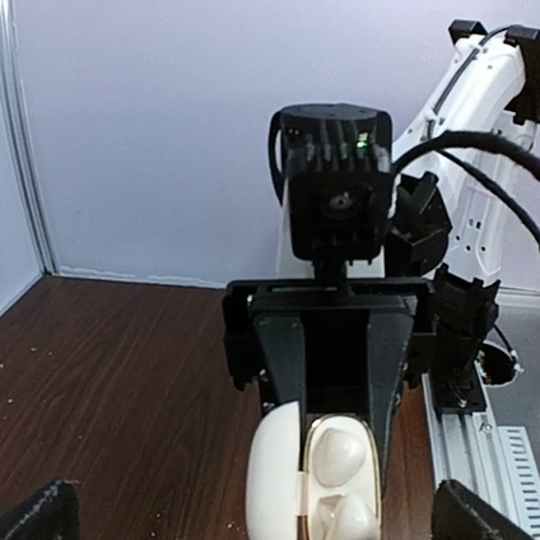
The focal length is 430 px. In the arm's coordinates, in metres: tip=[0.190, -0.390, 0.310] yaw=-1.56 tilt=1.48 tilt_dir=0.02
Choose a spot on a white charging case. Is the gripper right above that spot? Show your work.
White charging case: pixel (329, 490)
Where the gripper would land: (257, 539)
Gap right in the picture ≈ 0.021 m
Gap up in the picture ≈ 0.019 m
Picture right, in the arm's axes = (cos(yaw), sin(yaw)) = (cos(-1.56), sin(-1.56)) = (0.011, -1.000)
Picture up, in the arm's axes = (-sin(yaw), cos(yaw)) = (1.000, 0.011)
Move = gap right · picture right + gap up · picture up = 0.021 · (0.011, -1.000) + 0.019 · (1.000, 0.011) = (0.019, -0.021) m
Target = tip + move = (0.190, -0.390) + (0.019, -0.021) = (0.209, -0.411) m
Length of the move = √(0.019² + (-0.021)²) = 0.028 m
Lined up (within 0.02 m)? 0.028 ≥ 0.02, so no
